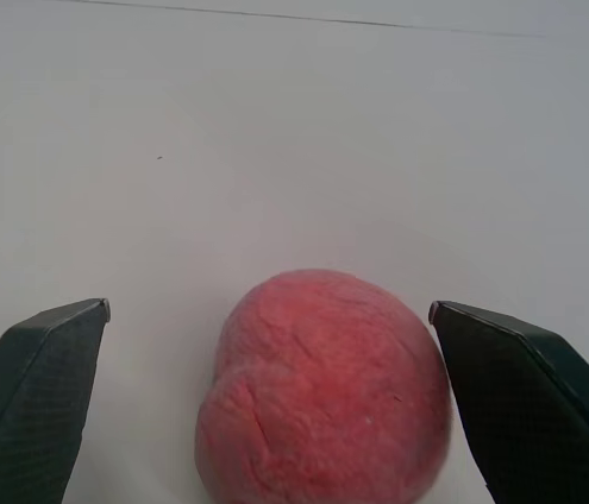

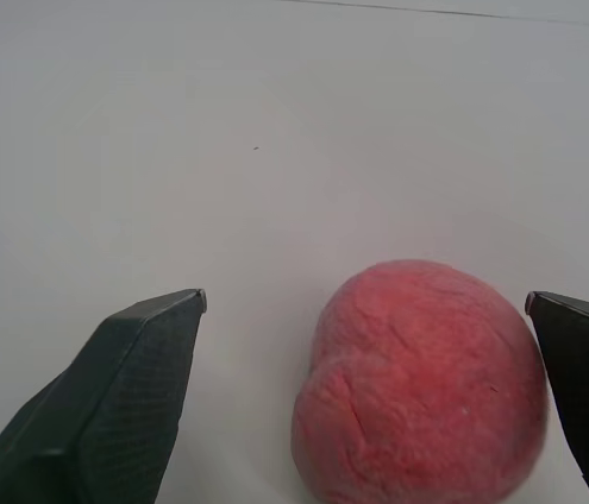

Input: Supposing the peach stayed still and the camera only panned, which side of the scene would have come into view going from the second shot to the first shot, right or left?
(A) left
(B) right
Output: B
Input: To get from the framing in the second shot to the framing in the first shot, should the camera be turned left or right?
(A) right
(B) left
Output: A
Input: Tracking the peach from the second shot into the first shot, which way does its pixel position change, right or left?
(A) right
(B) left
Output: B
